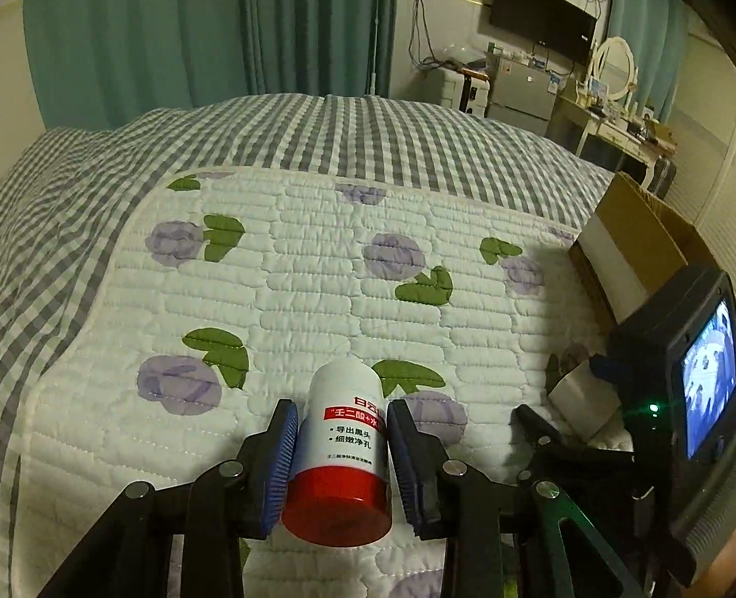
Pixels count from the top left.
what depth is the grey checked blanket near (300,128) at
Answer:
about 13.0 in
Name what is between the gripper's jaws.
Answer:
A white bottle with a red cap.
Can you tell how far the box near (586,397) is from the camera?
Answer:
about 7.3 in
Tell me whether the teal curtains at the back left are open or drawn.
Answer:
The teal curtains are drawn closed.
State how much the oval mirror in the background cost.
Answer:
Can't tell from the photo.
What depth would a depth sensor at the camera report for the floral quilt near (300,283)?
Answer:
about 8.4 in
